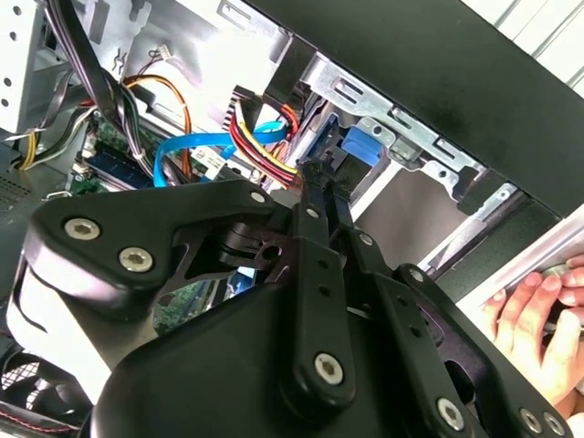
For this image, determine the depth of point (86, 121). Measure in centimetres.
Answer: 31.0 cm
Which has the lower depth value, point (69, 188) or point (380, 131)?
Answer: point (380, 131)
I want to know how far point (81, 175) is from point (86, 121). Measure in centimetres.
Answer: 5.7 cm
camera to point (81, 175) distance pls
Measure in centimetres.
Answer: 34.0 cm
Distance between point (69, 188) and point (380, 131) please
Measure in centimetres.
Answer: 31.9 cm
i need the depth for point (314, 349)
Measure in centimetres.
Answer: 6.6 cm
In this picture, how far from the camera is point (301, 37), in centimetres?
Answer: 12.1 cm
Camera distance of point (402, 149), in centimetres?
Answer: 15.4 cm
